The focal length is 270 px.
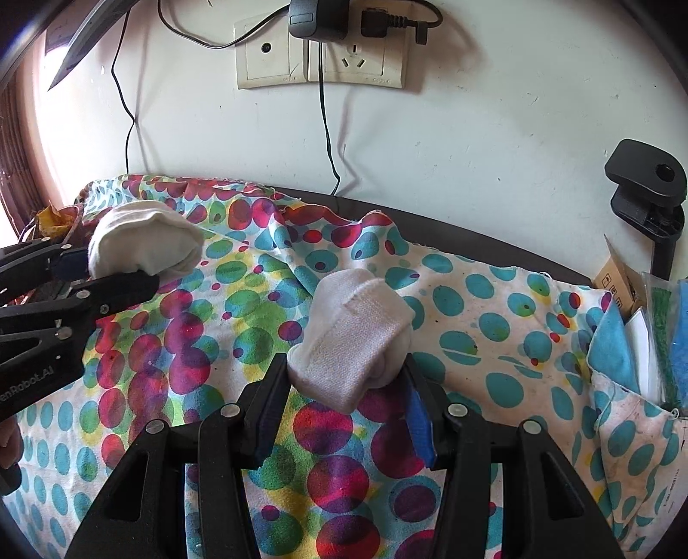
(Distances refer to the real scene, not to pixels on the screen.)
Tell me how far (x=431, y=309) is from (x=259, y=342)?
10.5cm

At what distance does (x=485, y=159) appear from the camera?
0.601 feet

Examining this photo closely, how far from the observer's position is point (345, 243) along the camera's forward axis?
204 mm

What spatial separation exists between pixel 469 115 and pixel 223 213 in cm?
23.6

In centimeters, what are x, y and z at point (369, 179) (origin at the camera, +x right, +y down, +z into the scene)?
(2.5, -11.0, 24.2)

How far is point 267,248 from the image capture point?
200 millimetres

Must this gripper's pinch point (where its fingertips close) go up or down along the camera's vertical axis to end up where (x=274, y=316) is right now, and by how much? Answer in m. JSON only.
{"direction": "up", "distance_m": 0.021}

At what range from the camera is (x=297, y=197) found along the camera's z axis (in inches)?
10.29

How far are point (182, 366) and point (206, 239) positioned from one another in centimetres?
12.6

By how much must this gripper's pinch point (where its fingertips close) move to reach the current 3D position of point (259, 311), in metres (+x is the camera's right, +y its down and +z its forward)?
(-0.054, -0.024, 0.030)

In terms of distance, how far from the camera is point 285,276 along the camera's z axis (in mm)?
178

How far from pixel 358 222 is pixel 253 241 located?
8.9cm

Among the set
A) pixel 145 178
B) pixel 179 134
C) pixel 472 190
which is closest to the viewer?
pixel 472 190

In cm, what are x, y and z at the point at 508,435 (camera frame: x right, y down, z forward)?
(5.2, 4.6, 6.2)

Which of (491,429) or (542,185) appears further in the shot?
(542,185)

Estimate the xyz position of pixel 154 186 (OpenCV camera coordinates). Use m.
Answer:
(-0.238, -0.131, 0.248)

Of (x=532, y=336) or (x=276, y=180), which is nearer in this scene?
(x=532, y=336)

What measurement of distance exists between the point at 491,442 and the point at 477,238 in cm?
20.4

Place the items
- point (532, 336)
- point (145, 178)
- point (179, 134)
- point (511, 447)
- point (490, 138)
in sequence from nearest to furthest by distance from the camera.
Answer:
point (511, 447)
point (532, 336)
point (490, 138)
point (179, 134)
point (145, 178)

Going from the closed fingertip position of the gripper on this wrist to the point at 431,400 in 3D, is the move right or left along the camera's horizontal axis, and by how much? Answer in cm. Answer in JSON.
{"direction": "right", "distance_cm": 2.9}

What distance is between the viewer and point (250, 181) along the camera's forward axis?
0.958 ft

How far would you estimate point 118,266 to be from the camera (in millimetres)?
89

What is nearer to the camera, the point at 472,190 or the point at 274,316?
the point at 274,316

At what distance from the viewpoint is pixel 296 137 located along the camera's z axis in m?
0.233

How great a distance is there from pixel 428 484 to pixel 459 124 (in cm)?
24.7

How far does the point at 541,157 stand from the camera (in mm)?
156

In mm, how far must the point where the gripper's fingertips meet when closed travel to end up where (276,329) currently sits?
49
